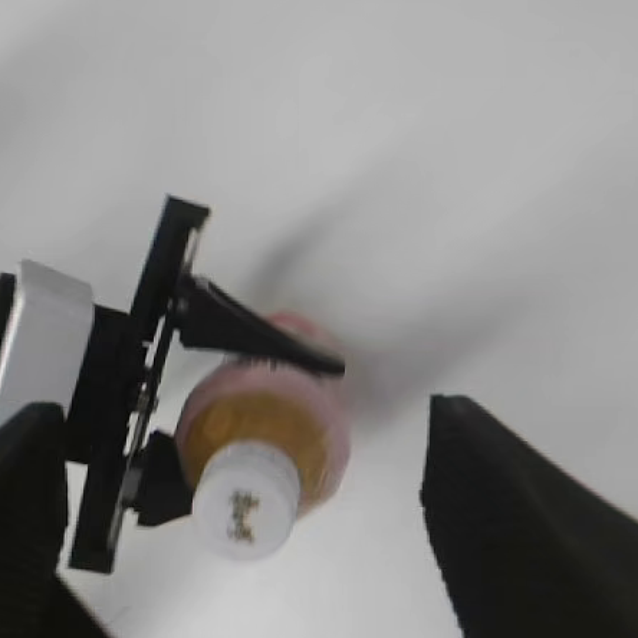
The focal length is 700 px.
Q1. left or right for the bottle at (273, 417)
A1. That's right.

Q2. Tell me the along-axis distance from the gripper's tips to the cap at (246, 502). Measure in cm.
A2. Something like 7.0 cm.

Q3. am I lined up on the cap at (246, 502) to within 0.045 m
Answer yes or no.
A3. no

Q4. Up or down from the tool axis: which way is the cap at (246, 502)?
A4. In the gripper's own frame, pointing straight at the cap at (246, 502) requires the gripper to move down.

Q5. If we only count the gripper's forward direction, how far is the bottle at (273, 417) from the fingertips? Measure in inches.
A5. 4.7 in ahead.

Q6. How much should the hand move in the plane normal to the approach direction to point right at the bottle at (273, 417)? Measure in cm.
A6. Go 1.1 cm to the right and 7.2 cm down.

